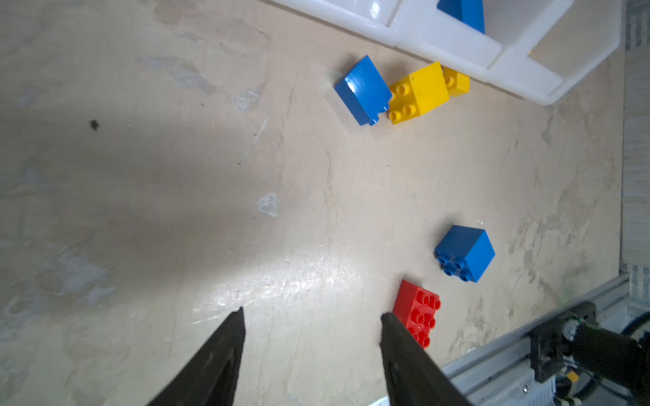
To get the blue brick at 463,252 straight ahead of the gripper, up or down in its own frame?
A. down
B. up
A
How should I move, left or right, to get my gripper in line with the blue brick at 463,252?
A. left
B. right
B
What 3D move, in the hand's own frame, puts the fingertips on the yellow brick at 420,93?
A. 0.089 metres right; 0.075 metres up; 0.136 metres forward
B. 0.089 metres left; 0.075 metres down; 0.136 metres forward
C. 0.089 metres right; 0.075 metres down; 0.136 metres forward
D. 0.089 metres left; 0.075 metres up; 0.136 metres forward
A
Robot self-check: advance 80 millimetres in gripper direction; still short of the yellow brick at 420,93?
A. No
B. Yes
B
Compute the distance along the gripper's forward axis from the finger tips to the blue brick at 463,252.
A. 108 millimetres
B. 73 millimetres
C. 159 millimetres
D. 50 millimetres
A
